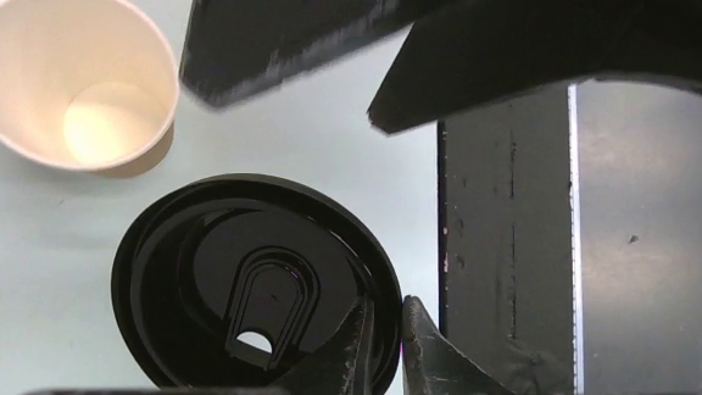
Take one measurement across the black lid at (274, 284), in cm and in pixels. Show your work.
Physical span ≈ 9.1 cm
Edge pixels: (112, 272), (400, 295)
Span in pixels = sqrt((400 - 112)^2 + (295 - 272)^2) = 289 px
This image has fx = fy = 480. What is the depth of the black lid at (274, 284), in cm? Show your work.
Distance from the camera = focal length * physical span / span in pixels = 480 * 9.1 / 289 = 15.1 cm
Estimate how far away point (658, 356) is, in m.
0.434
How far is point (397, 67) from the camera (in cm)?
17.7
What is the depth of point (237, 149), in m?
0.330
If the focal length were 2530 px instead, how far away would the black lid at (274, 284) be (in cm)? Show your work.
Distance from the camera = focal length * physical span / span in pixels = 2530 * 9.1 / 289 = 79.7 cm
